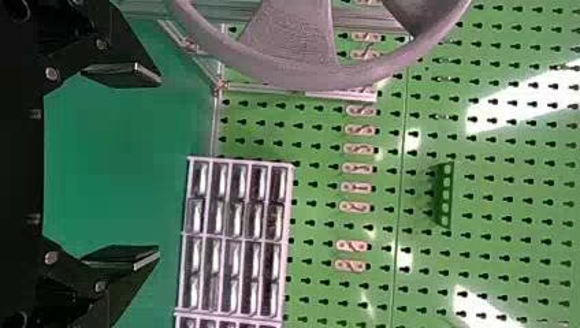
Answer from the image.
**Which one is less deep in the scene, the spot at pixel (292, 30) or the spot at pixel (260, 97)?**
That would be the spot at pixel (292, 30).

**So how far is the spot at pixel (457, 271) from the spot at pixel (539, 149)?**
That's roughly 377 mm.

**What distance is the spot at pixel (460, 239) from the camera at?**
About 750 mm from the camera.

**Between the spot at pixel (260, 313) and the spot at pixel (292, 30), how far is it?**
It comes to 571 mm.

